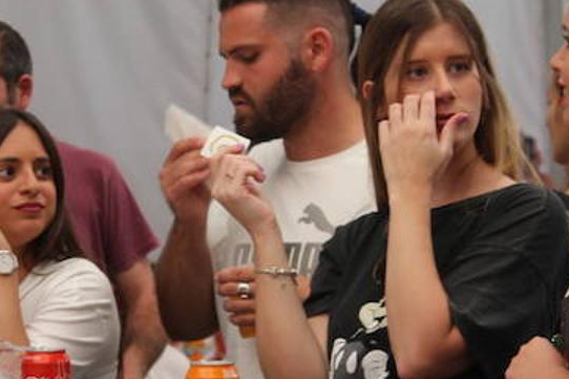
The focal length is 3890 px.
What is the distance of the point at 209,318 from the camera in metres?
8.31

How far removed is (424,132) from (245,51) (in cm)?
202

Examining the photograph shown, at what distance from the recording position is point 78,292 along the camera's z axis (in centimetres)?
761

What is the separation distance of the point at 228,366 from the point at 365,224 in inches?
54.2

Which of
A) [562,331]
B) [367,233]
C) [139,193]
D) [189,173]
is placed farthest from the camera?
[139,193]

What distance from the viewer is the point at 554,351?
545 centimetres

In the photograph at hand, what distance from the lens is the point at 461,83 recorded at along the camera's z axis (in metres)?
6.46

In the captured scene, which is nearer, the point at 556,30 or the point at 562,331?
the point at 562,331

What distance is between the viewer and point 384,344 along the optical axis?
618cm

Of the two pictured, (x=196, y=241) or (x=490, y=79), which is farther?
(x=196, y=241)

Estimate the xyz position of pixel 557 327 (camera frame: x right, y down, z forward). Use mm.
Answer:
(423, 213, 6022)

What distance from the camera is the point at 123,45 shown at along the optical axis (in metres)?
13.3

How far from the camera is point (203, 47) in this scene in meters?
13.5

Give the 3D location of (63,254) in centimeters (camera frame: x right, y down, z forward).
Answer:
(-45, 13, 784)

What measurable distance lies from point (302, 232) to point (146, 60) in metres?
5.61

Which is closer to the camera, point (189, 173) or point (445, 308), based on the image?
point (445, 308)

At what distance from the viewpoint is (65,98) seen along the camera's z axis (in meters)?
13.0

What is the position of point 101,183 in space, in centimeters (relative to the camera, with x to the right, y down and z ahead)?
(-45, -2, 964)

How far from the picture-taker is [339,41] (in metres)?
8.17

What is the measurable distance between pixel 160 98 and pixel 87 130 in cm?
36

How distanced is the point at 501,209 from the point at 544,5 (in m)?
8.37

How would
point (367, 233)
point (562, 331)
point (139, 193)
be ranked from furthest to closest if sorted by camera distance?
point (139, 193) > point (367, 233) > point (562, 331)

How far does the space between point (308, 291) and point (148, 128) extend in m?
6.23
